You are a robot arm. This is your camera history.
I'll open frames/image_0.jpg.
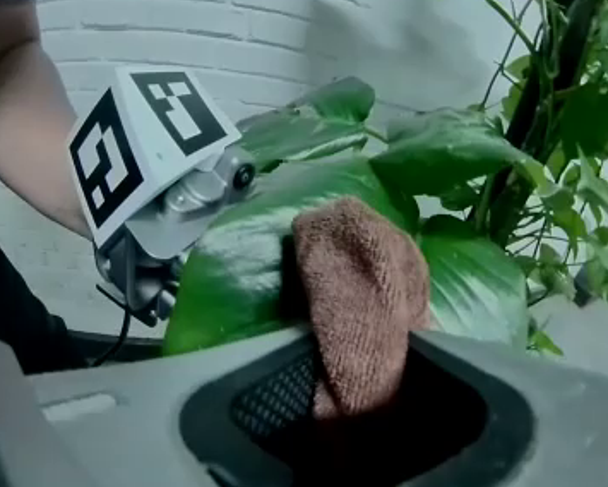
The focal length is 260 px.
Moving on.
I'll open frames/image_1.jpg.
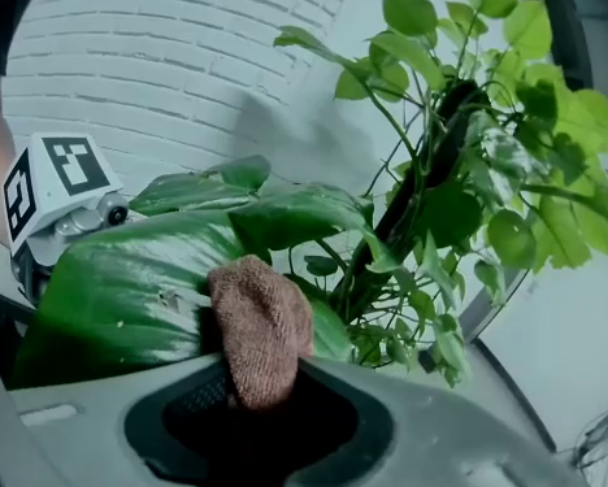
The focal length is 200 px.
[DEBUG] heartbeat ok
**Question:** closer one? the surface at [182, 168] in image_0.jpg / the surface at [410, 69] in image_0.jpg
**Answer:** The surface at [182, 168] in image_0.jpg

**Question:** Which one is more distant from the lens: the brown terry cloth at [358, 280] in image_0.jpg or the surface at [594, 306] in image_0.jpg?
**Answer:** The surface at [594, 306] in image_0.jpg

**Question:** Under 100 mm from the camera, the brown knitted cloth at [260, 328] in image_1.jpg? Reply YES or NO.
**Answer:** YES

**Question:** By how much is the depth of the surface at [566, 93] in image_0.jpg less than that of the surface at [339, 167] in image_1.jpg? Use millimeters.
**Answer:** 422 mm

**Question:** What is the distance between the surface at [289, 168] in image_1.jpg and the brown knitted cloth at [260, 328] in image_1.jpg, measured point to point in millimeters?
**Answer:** 541 mm

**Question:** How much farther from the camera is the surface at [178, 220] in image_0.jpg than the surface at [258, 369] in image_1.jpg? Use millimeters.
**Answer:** 57 mm

